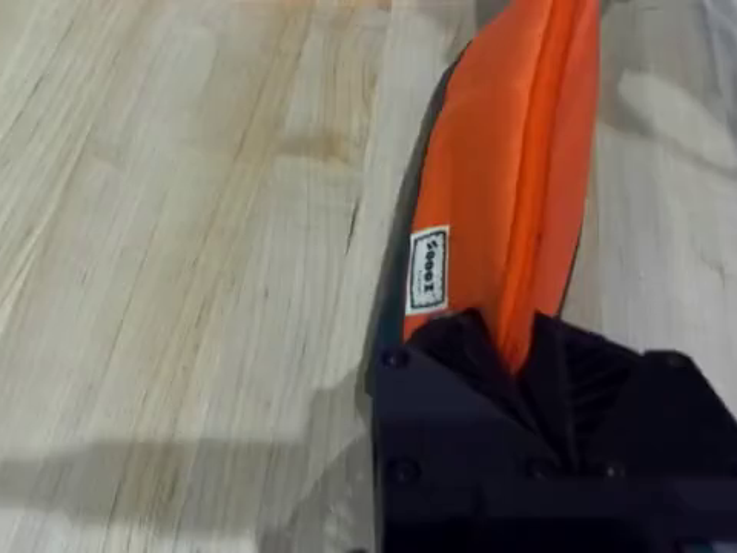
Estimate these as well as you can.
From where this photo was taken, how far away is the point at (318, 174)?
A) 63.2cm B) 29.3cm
B
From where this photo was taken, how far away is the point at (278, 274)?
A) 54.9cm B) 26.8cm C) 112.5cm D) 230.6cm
B
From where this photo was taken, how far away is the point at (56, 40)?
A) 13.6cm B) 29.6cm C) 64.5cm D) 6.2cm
B
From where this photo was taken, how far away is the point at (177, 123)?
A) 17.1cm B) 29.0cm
B
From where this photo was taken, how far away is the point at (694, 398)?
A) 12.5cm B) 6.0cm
A
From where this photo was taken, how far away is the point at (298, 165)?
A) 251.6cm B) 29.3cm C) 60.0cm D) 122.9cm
B
